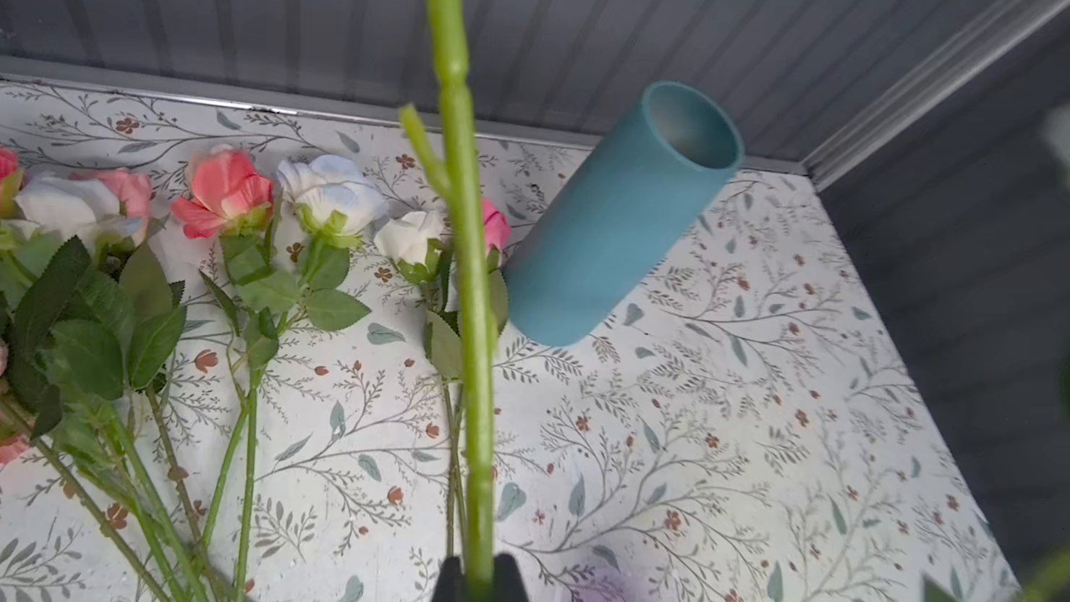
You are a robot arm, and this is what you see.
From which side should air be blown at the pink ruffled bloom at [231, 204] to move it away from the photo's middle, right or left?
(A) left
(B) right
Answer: (B)
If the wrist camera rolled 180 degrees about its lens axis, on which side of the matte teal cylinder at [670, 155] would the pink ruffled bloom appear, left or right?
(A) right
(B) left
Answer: (A)
